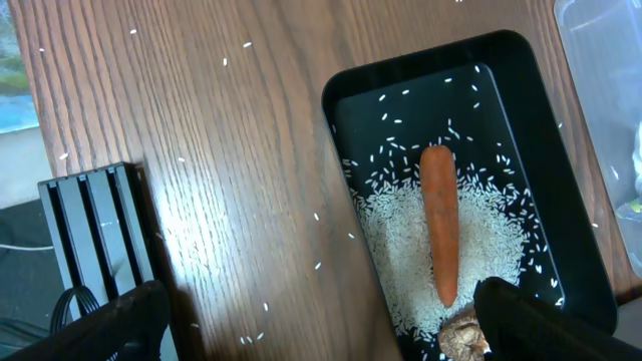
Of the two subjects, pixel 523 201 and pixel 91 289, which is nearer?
pixel 91 289

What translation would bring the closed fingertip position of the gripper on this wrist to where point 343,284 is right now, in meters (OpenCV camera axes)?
(0.018, 0.053, 0.178)

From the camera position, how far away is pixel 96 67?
0.25 m

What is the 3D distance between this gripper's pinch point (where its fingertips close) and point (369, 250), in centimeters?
17.9

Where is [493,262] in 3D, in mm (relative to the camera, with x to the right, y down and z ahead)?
(152, 73, 291)

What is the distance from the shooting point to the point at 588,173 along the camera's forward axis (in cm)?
31.4

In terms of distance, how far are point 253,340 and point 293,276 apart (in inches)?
2.34

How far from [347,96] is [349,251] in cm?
13.2

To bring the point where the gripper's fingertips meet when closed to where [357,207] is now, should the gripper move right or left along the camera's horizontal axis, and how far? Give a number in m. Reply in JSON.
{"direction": "right", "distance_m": 0.030}

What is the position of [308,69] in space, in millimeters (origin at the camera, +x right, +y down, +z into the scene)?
(-13, -95, 279)

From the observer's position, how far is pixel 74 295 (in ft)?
0.74

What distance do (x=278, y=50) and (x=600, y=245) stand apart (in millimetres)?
354

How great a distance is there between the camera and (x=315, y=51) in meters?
0.28

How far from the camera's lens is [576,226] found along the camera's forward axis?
0.27 metres

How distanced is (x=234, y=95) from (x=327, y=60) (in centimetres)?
8.5

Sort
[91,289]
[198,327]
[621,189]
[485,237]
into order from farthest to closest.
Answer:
1. [621,189]
2. [485,237]
3. [198,327]
4. [91,289]

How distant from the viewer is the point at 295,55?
10.94 inches

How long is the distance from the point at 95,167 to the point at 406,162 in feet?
0.82

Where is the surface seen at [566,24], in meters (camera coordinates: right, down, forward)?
(0.240, -0.154, 0.318)

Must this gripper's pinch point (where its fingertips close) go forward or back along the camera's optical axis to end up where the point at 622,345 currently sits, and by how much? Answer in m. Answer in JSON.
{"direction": "back", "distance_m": 0.037}

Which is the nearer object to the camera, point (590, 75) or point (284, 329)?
point (284, 329)

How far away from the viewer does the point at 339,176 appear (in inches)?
10.93

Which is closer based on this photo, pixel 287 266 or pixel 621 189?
pixel 287 266

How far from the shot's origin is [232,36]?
0.890 ft

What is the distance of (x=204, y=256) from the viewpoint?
10.17 inches

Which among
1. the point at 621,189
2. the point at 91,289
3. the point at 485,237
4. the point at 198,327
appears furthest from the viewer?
the point at 621,189

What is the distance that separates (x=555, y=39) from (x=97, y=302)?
1.502 ft
